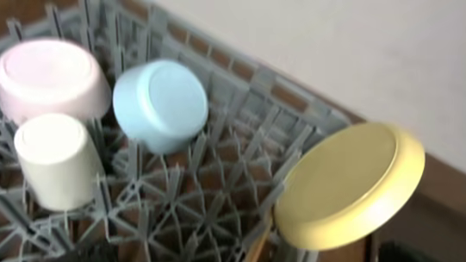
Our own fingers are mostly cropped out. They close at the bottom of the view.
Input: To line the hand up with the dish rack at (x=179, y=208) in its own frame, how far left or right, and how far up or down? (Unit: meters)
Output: 0.080 m left / 0.140 m down
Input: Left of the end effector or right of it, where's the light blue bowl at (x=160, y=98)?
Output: left
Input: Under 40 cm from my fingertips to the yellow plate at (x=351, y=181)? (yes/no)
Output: yes
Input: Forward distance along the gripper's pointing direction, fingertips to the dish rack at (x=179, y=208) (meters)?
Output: 0.214 m
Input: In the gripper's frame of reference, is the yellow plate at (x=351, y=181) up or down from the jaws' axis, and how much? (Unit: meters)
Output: 0.073 m down
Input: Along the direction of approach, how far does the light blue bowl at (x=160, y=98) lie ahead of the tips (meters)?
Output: 0.249 m
